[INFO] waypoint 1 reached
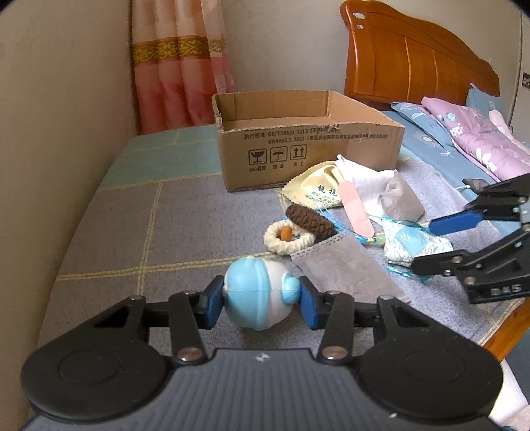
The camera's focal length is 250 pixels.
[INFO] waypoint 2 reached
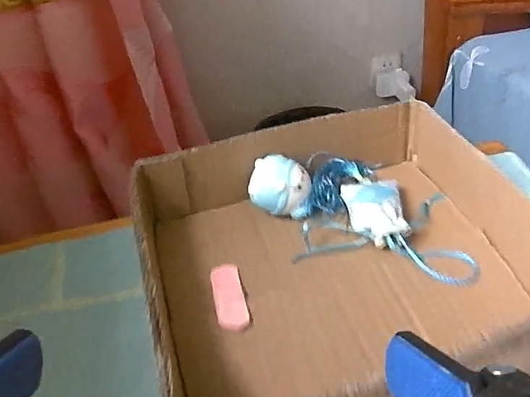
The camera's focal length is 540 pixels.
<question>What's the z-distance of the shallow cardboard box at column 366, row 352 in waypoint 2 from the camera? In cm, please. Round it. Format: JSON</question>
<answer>{"value_cm": 31}</answer>
